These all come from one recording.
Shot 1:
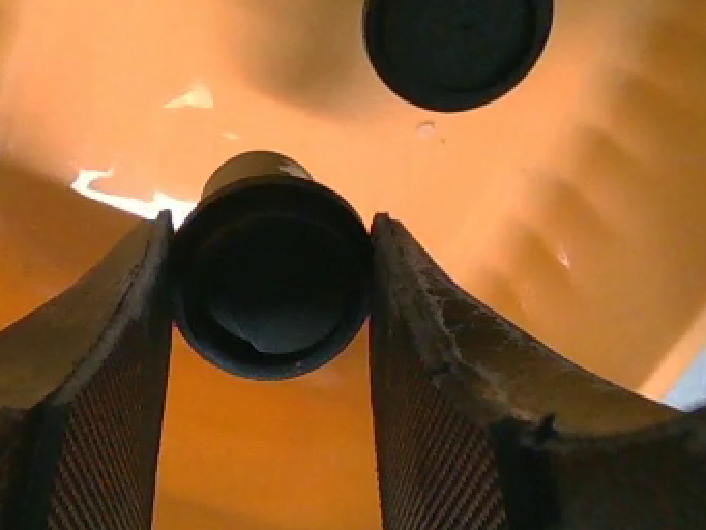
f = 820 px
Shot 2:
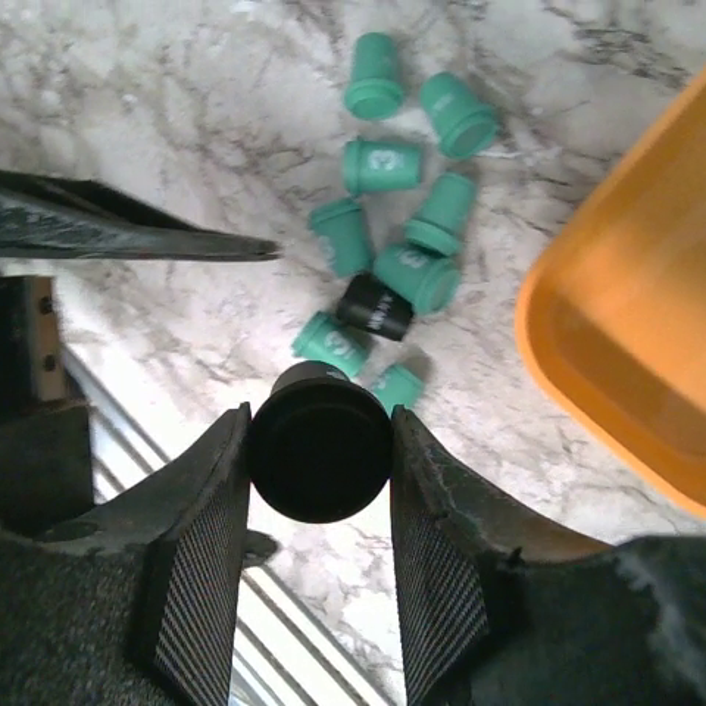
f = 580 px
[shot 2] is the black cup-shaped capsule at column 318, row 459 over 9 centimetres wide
no
